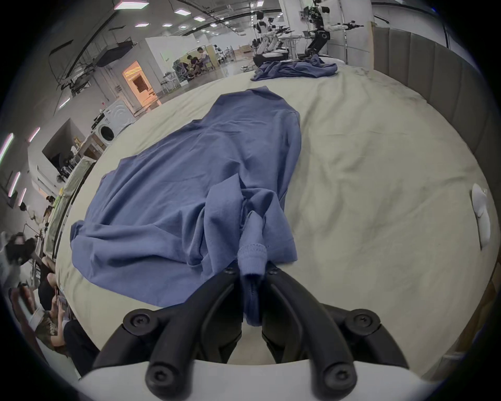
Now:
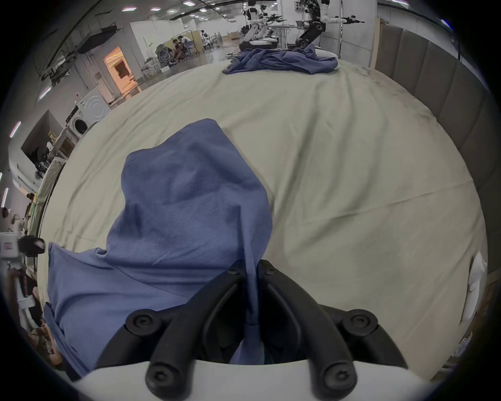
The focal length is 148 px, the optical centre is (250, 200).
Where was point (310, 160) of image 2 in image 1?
[313, 114]
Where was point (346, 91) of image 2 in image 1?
[340, 84]
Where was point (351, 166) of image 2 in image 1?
[338, 116]
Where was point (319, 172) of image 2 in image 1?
[318, 118]
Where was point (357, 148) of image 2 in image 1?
[343, 109]
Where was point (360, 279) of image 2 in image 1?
[353, 157]
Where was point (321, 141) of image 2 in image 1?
[319, 107]
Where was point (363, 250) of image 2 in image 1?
[351, 146]
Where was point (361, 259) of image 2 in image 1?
[350, 149]
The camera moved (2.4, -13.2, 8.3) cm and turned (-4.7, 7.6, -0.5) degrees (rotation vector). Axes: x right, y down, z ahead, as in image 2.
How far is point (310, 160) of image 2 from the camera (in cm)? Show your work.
Same point in image 1: (313, 114)
Lens distortion: too large to triangulate
Depth by eye ≈ 14.1 cm
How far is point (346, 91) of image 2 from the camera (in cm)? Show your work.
Same point in image 1: (340, 84)
Lens distortion: too large to triangulate
Depth by eye ≈ 21.8 cm
